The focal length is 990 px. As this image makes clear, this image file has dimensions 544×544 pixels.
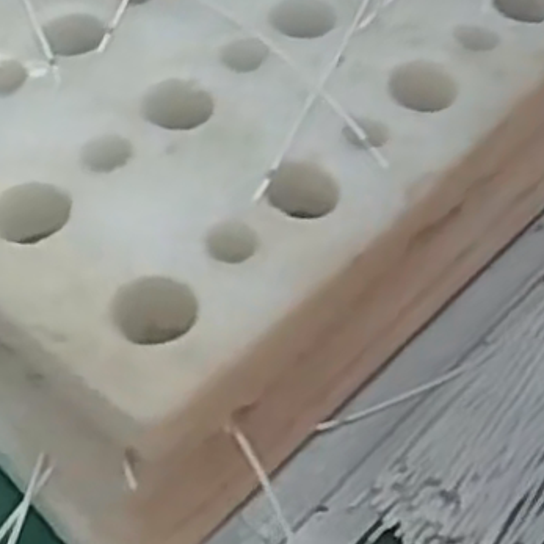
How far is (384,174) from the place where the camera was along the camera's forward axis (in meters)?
0.336

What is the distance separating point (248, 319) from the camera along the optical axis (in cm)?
30.6

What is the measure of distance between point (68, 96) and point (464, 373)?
0.699ft

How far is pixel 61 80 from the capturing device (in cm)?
36.8

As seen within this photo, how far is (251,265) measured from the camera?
0.317 metres

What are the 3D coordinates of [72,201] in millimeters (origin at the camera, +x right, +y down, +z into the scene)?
(-68, -24, 337)

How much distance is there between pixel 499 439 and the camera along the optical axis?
0.428 m

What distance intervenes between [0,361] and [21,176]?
6.6cm

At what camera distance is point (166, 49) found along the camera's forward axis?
1.238 ft

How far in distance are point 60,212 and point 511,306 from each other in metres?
0.230

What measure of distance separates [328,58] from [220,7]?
51mm

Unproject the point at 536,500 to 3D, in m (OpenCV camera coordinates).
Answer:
(0.107, 0.091, 0.413)

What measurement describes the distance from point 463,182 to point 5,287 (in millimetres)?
168

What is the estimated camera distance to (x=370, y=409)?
1.424ft

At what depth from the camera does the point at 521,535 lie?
406 mm

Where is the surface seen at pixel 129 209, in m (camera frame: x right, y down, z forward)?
(-0.049, -0.021, 0.334)

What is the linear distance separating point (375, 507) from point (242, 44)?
0.634 ft

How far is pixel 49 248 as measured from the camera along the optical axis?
323 mm
